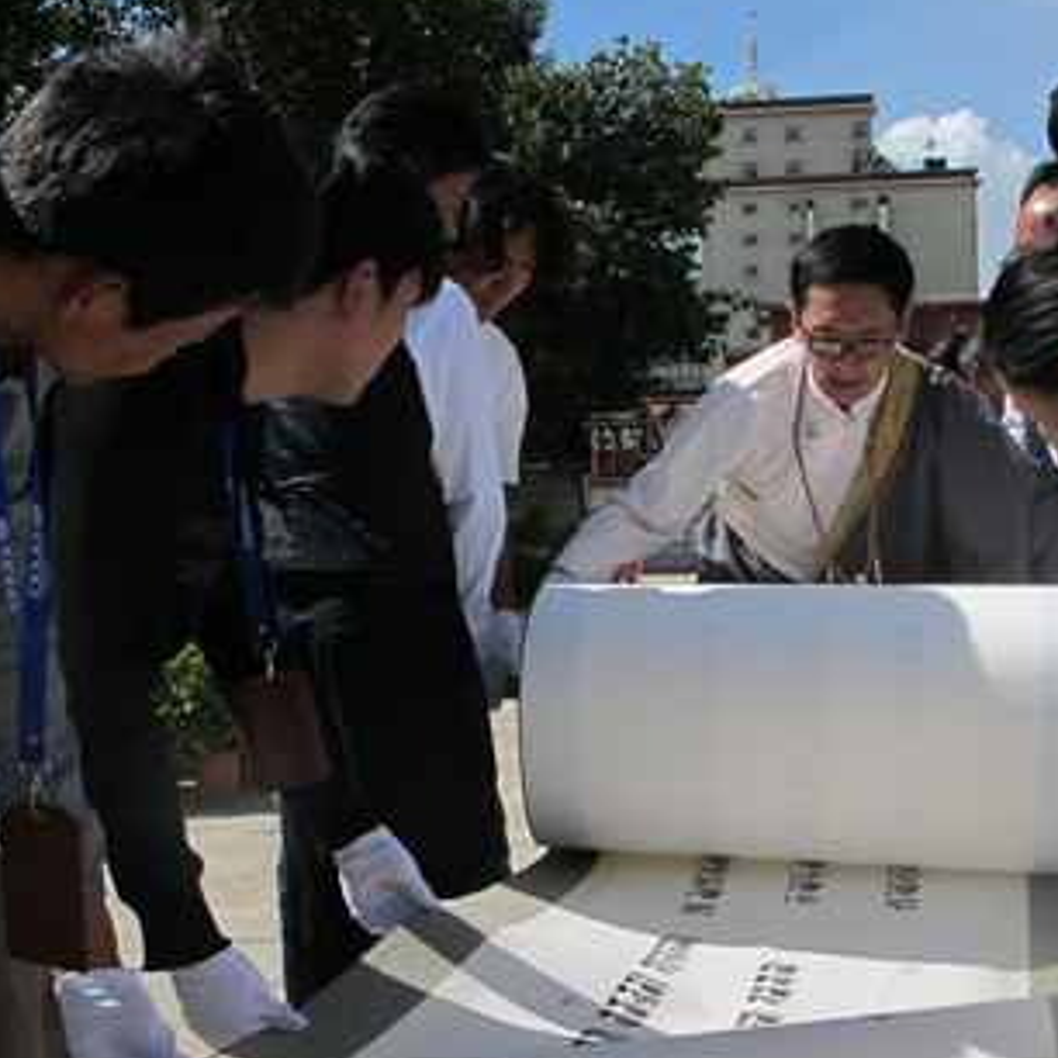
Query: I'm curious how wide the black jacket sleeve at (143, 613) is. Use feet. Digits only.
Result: 0.5
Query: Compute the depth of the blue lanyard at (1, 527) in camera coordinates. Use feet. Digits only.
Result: 6.1
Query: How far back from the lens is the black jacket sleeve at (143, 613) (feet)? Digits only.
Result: 6.9
